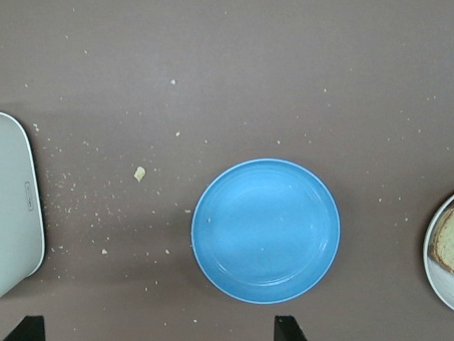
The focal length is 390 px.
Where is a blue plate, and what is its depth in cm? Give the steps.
Pixel: (266, 225)
Edges: (191, 231), (339, 231)
Apparent size = 339 - 191 = 148 px
True size ~ 19.8 cm
Depth = focal length * true size / apparent size = 390 * 19.8 / 148 = 52.2 cm
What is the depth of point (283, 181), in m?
0.526
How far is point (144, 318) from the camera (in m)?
0.560
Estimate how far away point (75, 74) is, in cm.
52.4
